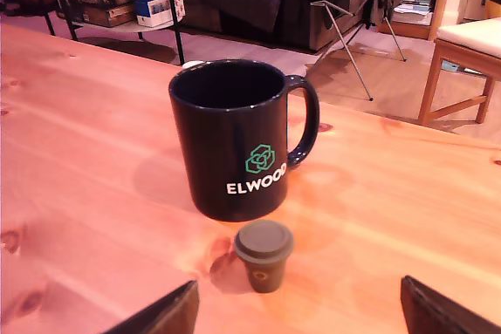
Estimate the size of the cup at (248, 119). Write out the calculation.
Physical span ≈ 12.1 cm
Endpoints: (235, 59), (269, 213)
Apparent span = √((269 − 235)² + (213 − 59)²) = 158 px
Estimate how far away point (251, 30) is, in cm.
262.9
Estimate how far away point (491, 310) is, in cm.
24.5
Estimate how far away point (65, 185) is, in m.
0.34
